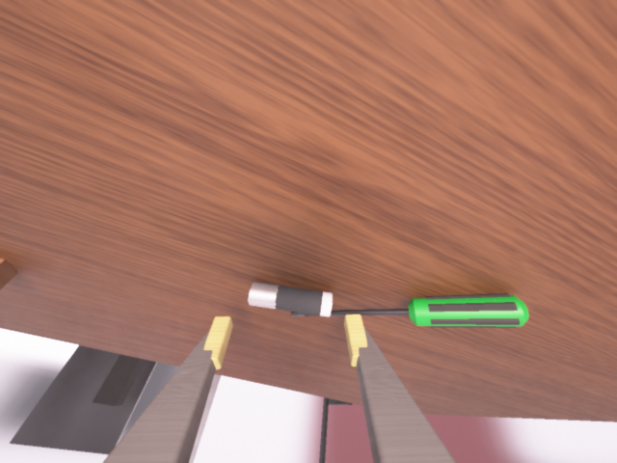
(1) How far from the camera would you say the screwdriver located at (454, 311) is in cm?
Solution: Close to 12.0 cm.
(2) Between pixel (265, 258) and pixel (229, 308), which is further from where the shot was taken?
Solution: Pixel (229, 308), it's more distant.
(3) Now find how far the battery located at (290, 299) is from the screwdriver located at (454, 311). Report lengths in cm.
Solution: Just about 8.8 cm.
